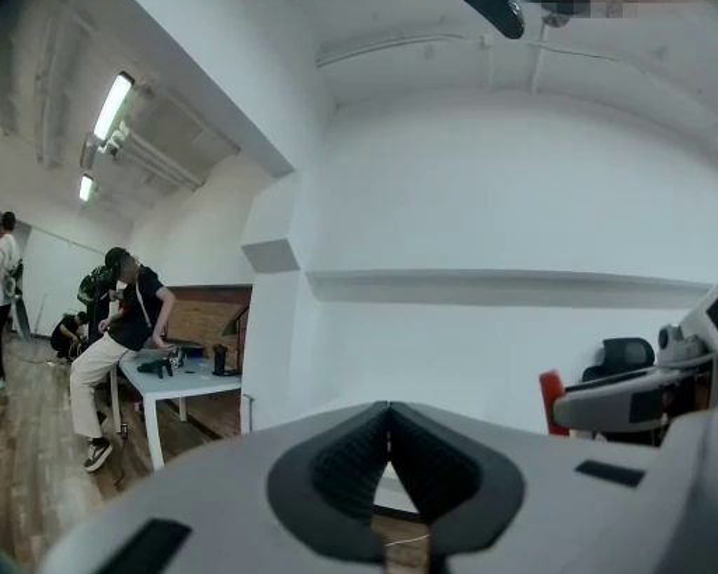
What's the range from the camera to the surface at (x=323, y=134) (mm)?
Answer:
~1590 millimeters
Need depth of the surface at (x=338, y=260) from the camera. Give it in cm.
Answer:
~123.7 centimeters
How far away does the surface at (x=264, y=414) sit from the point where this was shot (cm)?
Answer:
~114.7 centimeters
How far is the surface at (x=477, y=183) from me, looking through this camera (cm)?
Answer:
~102.6 centimeters
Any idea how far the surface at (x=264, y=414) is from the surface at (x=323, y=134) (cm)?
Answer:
~210.9 centimeters
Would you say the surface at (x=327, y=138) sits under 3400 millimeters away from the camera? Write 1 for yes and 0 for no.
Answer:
1
